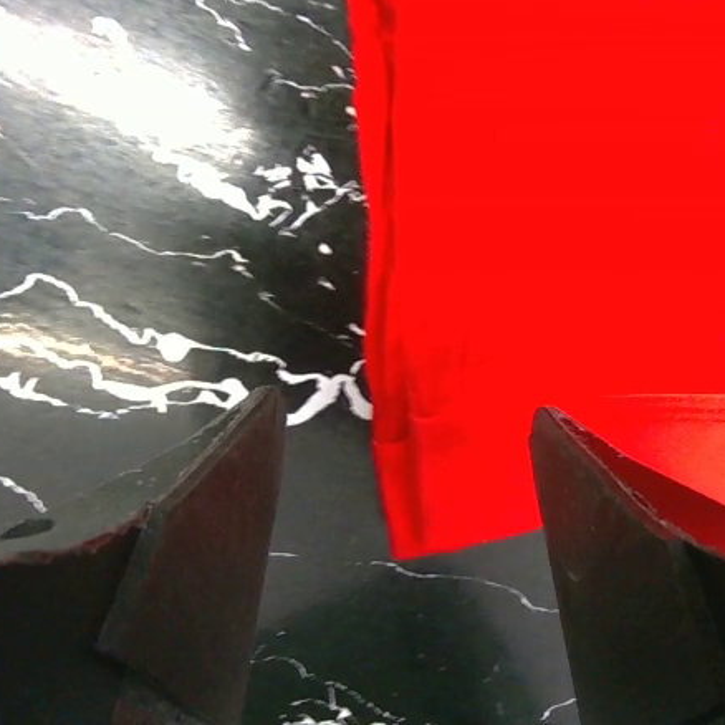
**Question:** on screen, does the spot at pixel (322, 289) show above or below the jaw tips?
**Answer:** above

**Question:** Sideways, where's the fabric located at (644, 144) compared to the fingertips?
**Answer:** right: 57 mm

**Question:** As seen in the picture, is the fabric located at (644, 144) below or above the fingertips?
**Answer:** above

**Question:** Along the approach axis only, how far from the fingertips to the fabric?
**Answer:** 48 mm

